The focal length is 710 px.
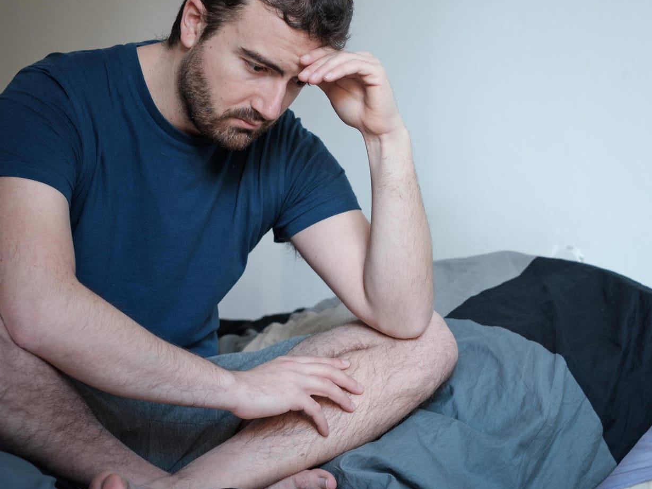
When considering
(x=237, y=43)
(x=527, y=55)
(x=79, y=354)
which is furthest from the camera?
(x=527, y=55)

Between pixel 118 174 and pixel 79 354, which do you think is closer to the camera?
pixel 79 354

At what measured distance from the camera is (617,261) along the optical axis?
1.62m

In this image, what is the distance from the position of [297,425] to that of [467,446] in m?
0.25

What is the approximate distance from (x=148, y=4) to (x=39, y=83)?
2.02m

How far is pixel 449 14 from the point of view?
6.48 feet

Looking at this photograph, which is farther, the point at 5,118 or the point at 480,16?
the point at 480,16

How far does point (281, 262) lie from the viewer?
101 inches

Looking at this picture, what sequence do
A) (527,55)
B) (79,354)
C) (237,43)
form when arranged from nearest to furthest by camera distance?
(79,354) < (237,43) < (527,55)

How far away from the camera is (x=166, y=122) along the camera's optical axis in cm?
120

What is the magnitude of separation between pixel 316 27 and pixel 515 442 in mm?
710

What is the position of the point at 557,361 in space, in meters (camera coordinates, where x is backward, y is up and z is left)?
(-1.20, -0.20, -0.40)

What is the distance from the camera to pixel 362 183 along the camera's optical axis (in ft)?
7.45

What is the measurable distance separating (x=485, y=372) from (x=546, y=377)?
0.33 feet

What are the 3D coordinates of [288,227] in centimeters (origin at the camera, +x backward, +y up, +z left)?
(-133, 3, 7)

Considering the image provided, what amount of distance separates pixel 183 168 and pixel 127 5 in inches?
83.8

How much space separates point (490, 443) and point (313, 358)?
0.94 feet

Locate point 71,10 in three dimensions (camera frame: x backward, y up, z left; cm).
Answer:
(-337, 108, 117)

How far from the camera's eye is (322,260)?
1.29 metres

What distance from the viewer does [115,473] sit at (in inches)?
33.0

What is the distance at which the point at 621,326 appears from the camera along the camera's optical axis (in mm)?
1273

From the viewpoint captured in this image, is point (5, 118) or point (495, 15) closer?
point (5, 118)

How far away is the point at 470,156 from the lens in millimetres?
1919
